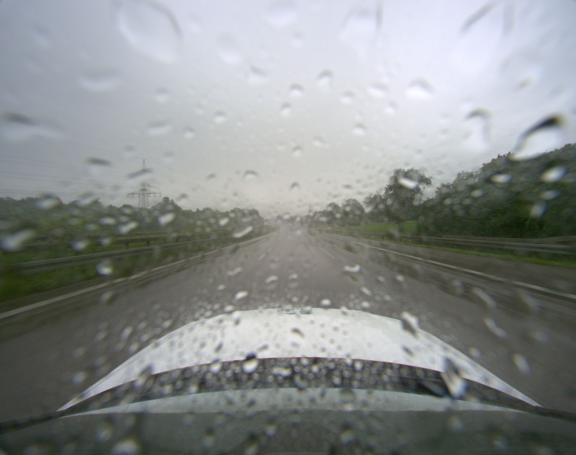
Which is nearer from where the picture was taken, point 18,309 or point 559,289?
point 18,309

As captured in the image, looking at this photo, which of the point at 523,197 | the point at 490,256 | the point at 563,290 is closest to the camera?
the point at 563,290

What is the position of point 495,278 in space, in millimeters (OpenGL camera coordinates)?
(5936, -1488, -6284)

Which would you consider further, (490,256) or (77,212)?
(490,256)

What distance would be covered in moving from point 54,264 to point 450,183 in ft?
76.7

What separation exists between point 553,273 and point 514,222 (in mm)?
7965

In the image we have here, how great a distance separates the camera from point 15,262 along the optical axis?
5.29 m

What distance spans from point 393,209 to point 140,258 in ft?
202

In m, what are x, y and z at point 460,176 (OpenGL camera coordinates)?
(57.29, 16.50, -73.20)

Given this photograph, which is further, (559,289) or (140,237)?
(140,237)

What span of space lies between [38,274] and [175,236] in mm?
7106

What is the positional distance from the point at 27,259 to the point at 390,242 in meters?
22.0

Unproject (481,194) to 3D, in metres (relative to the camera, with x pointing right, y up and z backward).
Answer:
(12.91, 2.10, -14.68)

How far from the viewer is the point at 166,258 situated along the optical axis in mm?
10603

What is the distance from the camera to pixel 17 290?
490cm

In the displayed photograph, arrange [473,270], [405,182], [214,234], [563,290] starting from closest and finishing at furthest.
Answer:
1. [563,290]
2. [473,270]
3. [214,234]
4. [405,182]

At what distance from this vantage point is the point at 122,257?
8.24 m

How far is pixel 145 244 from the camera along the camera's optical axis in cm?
986

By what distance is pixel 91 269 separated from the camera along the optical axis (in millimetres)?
6799

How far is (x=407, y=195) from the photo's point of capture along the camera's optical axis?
174ft

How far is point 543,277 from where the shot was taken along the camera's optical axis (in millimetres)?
6246

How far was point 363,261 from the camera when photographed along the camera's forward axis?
948cm

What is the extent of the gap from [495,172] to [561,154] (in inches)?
553
